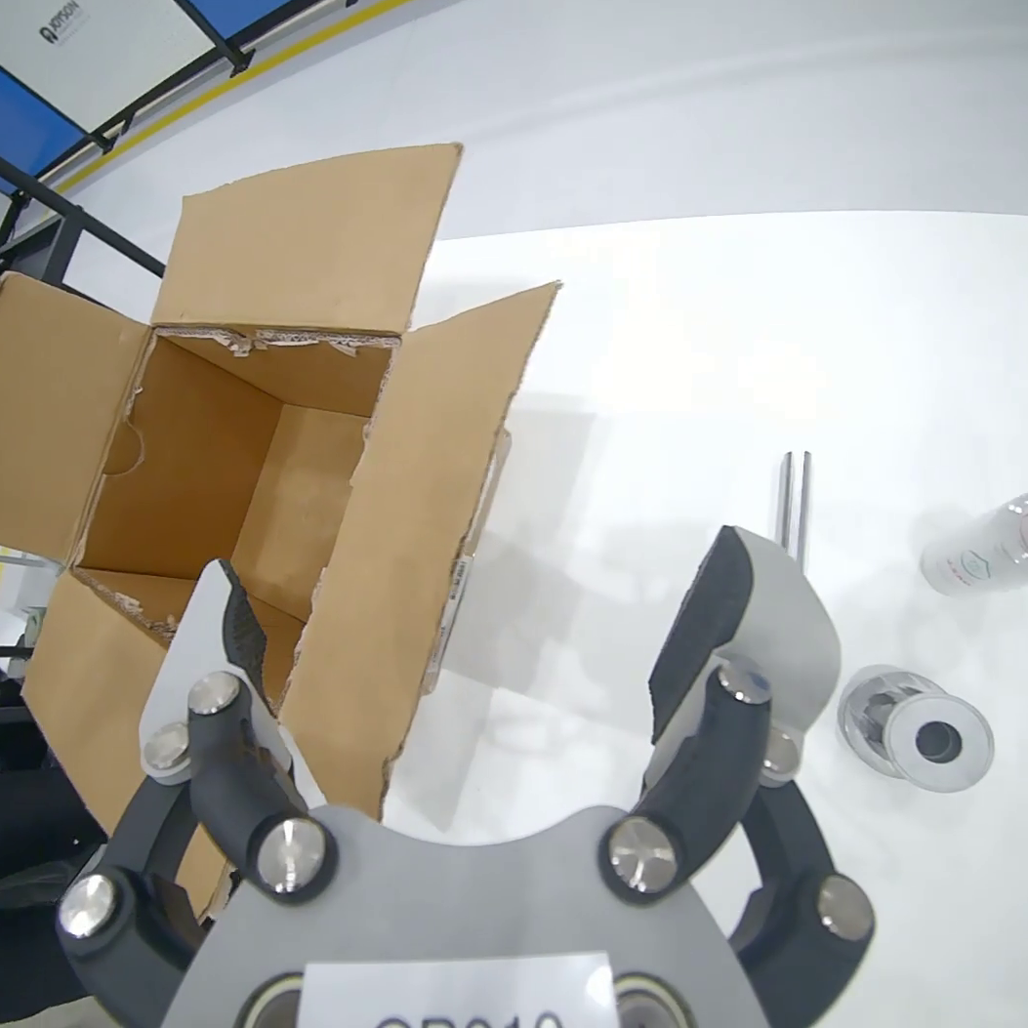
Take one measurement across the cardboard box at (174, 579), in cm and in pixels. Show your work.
Real size ~ 47.0 cm
Opposite edges: (96, 815), (314, 163)
Size in pixels = sqrt((314 - 96)**2 + (815 - 163)**2) = 687 px
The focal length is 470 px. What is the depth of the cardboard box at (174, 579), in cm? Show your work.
Depth = focal length * real size / size in pixels = 470 * 47.0 / 687 = 32.2 cm
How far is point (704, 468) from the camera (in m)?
0.337
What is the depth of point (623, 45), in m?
1.237
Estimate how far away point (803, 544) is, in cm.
30.0
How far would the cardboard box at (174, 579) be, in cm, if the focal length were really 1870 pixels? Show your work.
Depth = focal length * real size / size in pixels = 1870 * 47.0 / 687 = 127.9 cm
